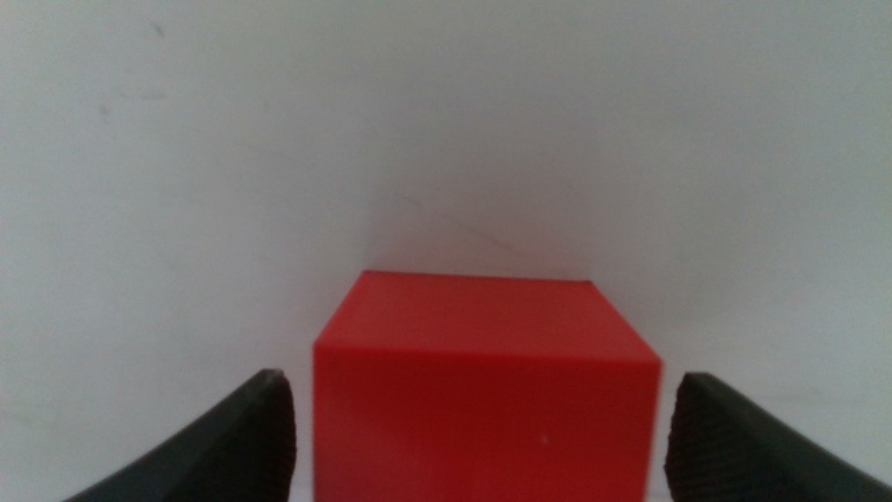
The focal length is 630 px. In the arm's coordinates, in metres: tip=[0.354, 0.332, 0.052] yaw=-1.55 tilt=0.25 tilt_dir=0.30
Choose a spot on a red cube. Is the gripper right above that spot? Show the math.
Red cube: at (485, 382)
Where the gripper would land: (481, 417)
Offset right in the image ≈ 0.001 m
Offset up in the image ≈ 0.012 m
Image right, in the arm's axes = (cos(yaw), sin(yaw)) = (cos(-1.55), sin(-1.55)) = (0.021, -1.000)
Image up, in the arm's axes = (-sin(yaw), cos(yaw)) = (1.000, 0.021)
Move = offset right · image right + offset up · image up = 0.001 · (0.021, -1.000) + 0.012 · (1.000, 0.021) = (0.012, -0.001) m
Target = tip + move = (0.354, 0.332) + (0.012, -0.001) = (0.366, 0.331) m
Length of the move = √(0.012² + (-0.001)²) = 0.012 m
Lined up (within 0.02 m)? 0.012 < 0.02, so yes
